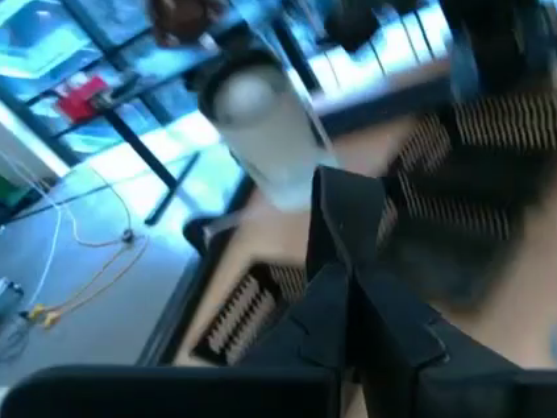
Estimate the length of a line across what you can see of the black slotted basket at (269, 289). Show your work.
Actual span ≈ 11.6 cm
Edges: (201, 357), (292, 265)
Apparent span = sqrt((292 - 201)^2 + (357 - 265)^2) = 129 px
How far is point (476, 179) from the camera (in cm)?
36.0
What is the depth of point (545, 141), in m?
0.41
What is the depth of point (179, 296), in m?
0.51
